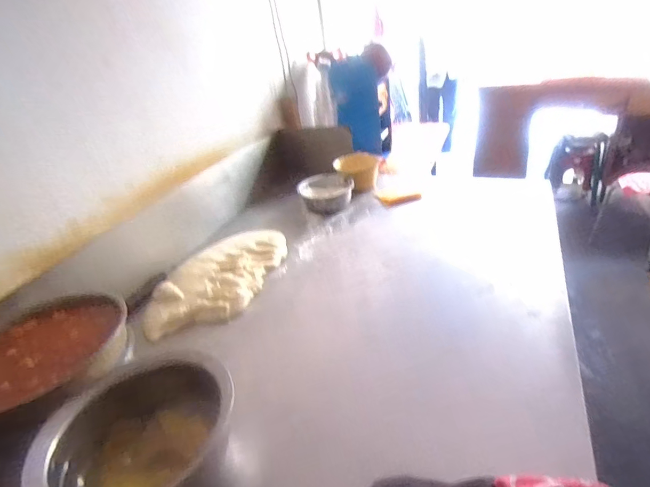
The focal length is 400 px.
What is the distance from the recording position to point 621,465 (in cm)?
127.9

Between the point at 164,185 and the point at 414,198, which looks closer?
the point at 164,185

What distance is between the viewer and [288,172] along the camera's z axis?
5.398ft

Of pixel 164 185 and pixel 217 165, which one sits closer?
pixel 164 185

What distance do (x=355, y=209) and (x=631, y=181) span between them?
1774mm

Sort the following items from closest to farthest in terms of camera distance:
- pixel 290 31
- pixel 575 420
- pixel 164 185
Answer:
pixel 575 420 < pixel 164 185 < pixel 290 31

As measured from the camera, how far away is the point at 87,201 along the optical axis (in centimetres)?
96.2

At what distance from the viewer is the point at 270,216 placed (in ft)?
4.38

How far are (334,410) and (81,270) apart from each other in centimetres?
64.3

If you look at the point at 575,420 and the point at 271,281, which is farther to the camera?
the point at 271,281

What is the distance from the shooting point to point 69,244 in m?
0.92

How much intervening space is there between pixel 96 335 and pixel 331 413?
0.43 m

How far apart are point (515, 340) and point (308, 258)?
0.58 meters

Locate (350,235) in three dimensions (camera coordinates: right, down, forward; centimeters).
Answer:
(7.9, -2.4, 118.1)

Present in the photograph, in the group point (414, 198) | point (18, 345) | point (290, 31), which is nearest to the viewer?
point (18, 345)

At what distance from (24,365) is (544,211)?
1240mm

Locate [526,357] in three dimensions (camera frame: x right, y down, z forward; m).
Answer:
(0.359, 0.203, 0.677)

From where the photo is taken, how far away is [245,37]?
142.0 centimetres

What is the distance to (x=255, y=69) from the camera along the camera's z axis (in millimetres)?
1474

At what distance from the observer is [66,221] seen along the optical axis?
921mm

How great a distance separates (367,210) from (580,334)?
121.8 centimetres

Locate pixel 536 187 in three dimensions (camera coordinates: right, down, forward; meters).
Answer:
(0.706, -0.187, 1.270)

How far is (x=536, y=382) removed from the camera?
636 mm
